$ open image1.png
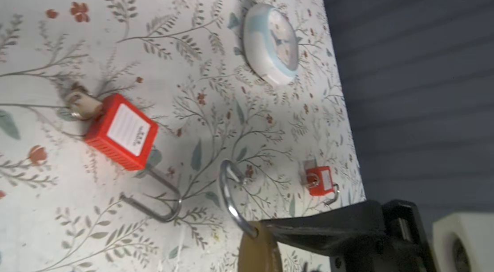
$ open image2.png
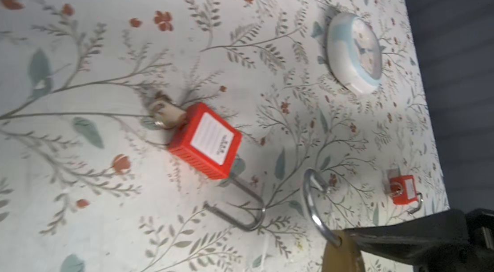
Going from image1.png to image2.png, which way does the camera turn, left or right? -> Left.
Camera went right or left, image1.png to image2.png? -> Left.
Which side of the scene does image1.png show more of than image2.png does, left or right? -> Right.
